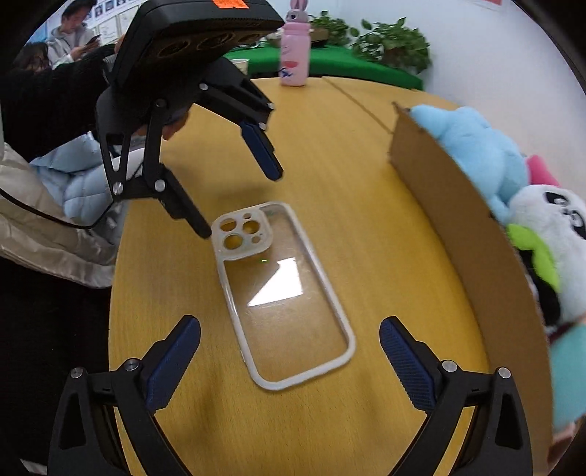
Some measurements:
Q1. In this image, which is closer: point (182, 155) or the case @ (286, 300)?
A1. The case @ (286, 300).

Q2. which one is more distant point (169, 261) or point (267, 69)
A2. Point (267, 69).

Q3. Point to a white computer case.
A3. Not in the image.

